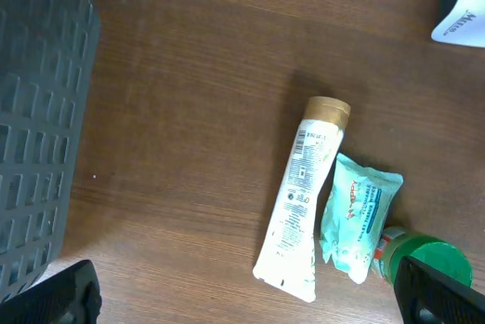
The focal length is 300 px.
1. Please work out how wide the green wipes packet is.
roughly 6.3 cm
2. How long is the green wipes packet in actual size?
roughly 11.5 cm
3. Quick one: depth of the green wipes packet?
roughly 32.1 cm
